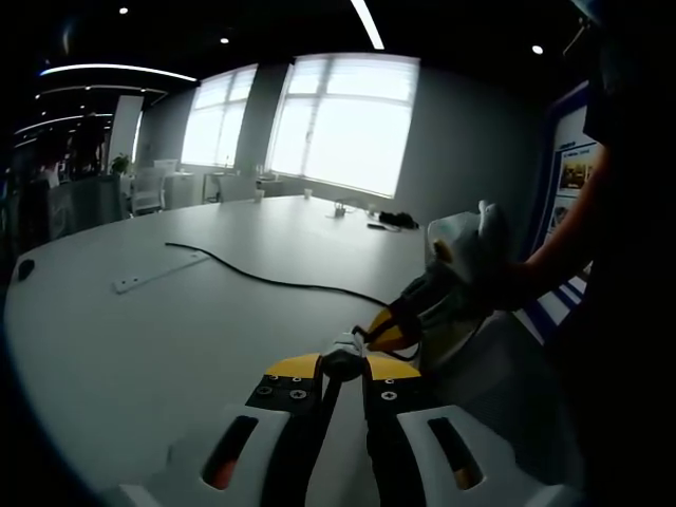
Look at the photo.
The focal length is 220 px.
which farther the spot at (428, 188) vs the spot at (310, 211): The spot at (428, 188)
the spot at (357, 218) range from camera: 156 cm
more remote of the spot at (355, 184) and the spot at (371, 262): The spot at (355, 184)
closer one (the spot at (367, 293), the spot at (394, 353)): The spot at (394, 353)
